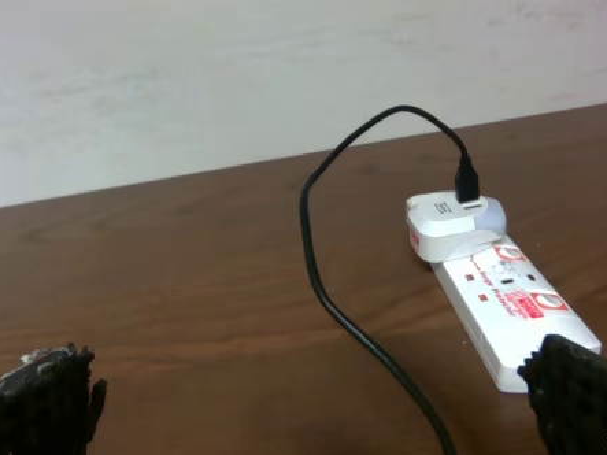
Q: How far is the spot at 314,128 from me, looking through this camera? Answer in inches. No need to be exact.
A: About 24 inches.
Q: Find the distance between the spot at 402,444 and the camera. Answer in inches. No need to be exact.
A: About 10 inches.
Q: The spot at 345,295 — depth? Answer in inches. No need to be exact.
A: About 14 inches.
